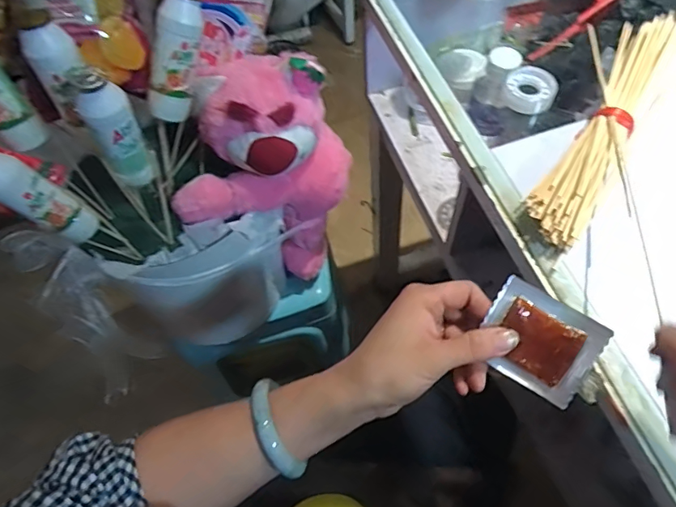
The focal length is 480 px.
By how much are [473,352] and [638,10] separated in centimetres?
49.9

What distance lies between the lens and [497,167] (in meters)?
0.44

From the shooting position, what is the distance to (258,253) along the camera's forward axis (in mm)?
596

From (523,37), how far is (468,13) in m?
0.09

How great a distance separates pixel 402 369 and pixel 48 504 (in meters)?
0.23

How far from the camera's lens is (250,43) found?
0.51 m

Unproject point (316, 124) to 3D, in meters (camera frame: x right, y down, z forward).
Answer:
(-0.022, -0.141, 0.521)

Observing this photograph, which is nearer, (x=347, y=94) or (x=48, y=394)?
(x=48, y=394)

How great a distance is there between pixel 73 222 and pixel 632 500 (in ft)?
1.93

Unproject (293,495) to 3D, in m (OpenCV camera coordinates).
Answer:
(-0.041, 0.225, 0.447)

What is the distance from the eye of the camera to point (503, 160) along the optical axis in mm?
441

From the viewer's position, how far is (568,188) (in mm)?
380

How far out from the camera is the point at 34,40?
1.281ft

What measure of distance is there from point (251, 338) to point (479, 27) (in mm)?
584

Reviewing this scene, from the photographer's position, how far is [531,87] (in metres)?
0.48

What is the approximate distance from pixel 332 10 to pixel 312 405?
175.0 centimetres

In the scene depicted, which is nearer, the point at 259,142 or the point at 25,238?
the point at 259,142

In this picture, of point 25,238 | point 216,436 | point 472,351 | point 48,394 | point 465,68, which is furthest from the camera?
point 48,394

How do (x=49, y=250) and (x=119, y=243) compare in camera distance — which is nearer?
(x=119, y=243)

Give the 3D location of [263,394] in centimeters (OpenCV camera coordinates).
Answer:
(-5.2, 9.9, 34.0)

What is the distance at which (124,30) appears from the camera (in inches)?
17.62

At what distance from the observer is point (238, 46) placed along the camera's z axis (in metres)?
0.51

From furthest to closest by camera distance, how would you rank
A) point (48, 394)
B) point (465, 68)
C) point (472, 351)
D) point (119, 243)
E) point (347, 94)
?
1. point (347, 94)
2. point (48, 394)
3. point (465, 68)
4. point (119, 243)
5. point (472, 351)
